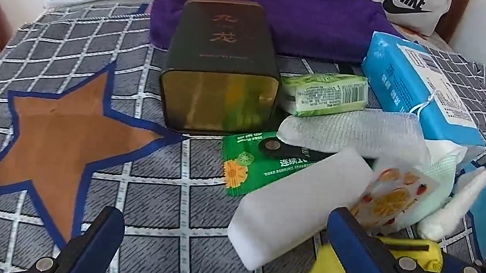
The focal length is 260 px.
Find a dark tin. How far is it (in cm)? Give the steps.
Location: (220, 68)
Edge pixels: (165, 65), (278, 68)
Size in pixels = √((278 - 165)² + (68 - 65)²) = 113 px
Real size ≈ 7.3 cm
Depth = focal length × real size / size in pixels = 260 × 7.3 / 113 = 16.8 cm
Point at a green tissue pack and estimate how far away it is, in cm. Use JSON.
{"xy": [324, 94], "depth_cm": 18.4}
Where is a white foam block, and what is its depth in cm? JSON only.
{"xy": [298, 203], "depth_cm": 11.1}
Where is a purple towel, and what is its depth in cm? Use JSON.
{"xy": [294, 14], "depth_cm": 34.5}
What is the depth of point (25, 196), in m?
0.15
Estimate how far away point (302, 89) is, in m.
0.18
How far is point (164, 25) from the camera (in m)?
0.24
